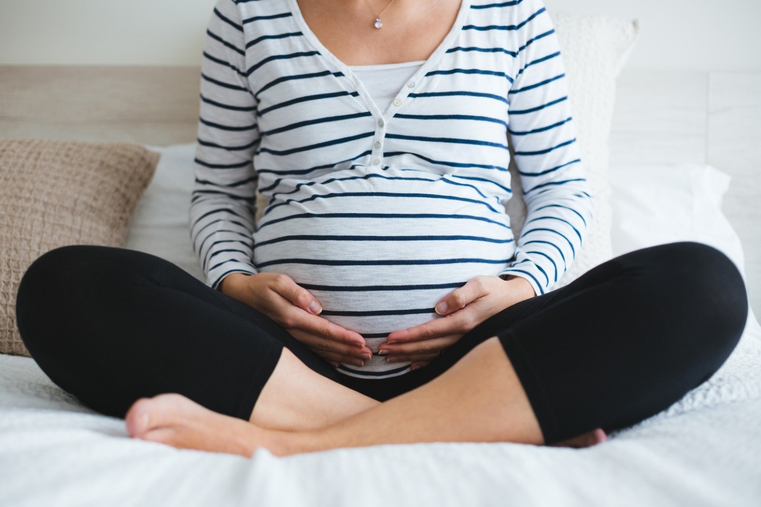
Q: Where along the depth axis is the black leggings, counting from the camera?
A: ~95.7 centimeters
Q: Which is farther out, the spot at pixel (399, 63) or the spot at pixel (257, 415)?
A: the spot at pixel (399, 63)
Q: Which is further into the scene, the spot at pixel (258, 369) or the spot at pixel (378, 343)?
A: the spot at pixel (378, 343)
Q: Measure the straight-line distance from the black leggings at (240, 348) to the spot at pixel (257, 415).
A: ~8.3 centimeters
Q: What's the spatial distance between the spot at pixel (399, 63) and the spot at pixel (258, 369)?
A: ~56.3 centimeters
